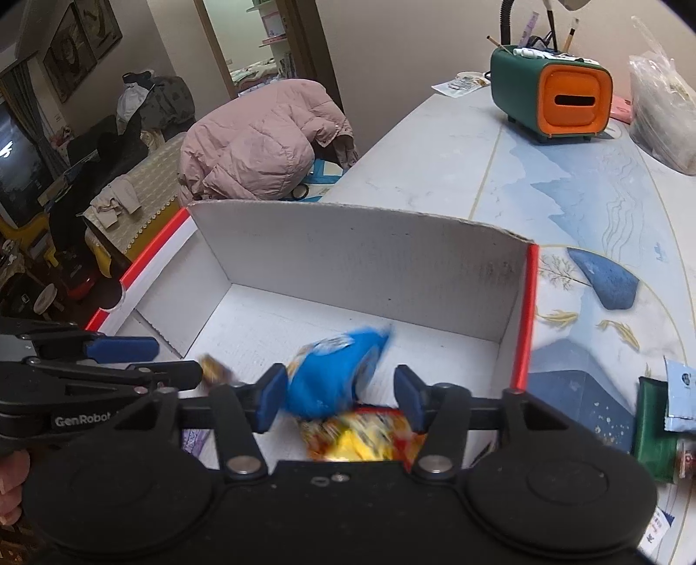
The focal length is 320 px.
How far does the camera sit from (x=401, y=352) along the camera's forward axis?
24.6 centimetres

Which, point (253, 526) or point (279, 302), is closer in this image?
point (253, 526)

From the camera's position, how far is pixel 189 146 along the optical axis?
2.640ft

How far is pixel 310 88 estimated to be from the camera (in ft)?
2.750

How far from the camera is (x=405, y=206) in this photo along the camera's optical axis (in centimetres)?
36.2

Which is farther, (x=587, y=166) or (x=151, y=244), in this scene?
(x=587, y=166)

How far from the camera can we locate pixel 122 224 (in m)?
1.268

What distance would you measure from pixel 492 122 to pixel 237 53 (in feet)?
12.182

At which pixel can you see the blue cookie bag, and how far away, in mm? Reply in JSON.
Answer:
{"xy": [330, 378], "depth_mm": 158}

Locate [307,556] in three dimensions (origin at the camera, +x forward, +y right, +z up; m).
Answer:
(0.035, -0.005, -0.038)

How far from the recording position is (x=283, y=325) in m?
0.287

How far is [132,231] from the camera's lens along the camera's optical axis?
133.2 cm

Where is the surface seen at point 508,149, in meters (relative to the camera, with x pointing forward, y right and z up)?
(0.406, 0.252, 0.221)

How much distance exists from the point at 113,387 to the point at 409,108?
1.153m

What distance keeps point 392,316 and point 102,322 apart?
23.4 cm

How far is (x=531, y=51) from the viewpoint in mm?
319

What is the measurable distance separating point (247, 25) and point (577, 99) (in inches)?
139.00

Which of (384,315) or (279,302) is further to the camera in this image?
(279,302)
